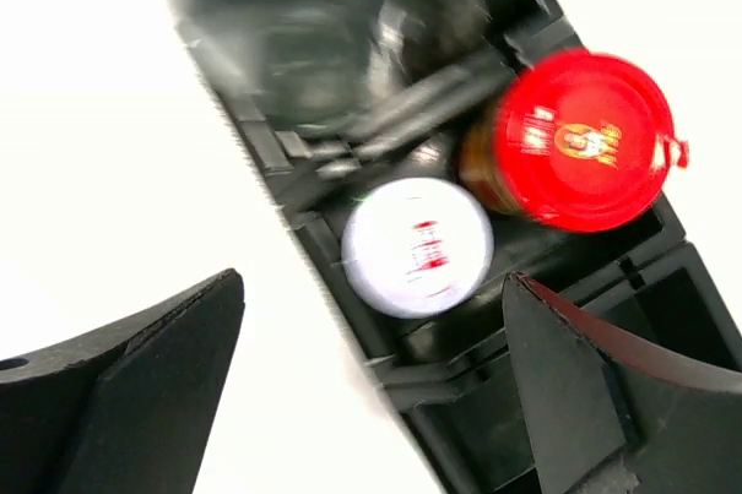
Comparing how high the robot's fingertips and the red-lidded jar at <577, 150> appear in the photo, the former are lower.
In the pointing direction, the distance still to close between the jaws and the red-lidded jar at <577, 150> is 5.3 cm.
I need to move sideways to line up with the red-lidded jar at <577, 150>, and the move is 7.4 cm to the right.
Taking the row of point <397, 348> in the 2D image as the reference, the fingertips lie above it.
